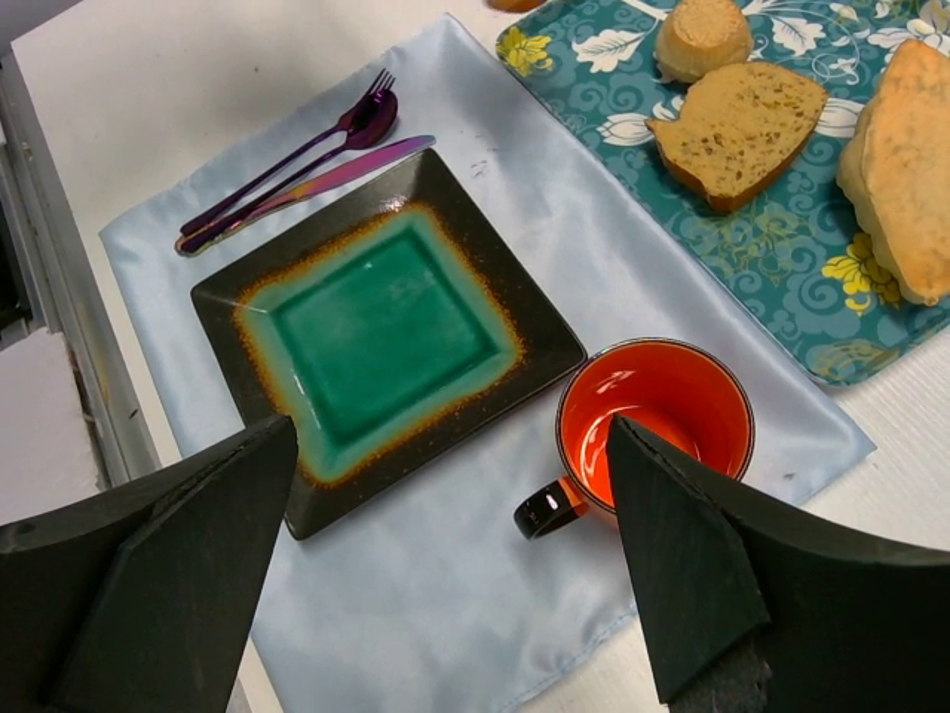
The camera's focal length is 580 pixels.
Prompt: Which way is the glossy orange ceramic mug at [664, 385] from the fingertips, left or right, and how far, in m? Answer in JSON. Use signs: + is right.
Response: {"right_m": 0.107}

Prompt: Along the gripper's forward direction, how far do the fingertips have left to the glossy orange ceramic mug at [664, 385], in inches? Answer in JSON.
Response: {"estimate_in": 4.2}

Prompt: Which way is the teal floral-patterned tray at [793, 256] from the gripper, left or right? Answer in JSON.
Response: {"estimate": "right"}

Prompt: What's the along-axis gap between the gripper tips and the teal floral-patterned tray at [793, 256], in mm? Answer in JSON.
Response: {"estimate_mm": 207}

